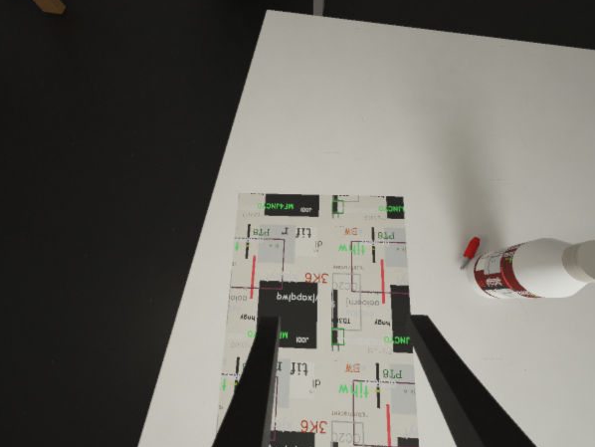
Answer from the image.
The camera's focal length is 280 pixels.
**how far away is the bottle at (541,269) from the camera in this shot
In millimetres, please. Reply in plain English.**
Estimated at 229 millimetres.

**How much distance separates the camera from the spot at pixel (444,85)? In millimetres, please. Reply in plain English.**
About 398 millimetres.

**How far into the scene is the plug at (470,251), counting from the camera? In millimetres, please. Reply in plain English.**
The depth is 325 millimetres.

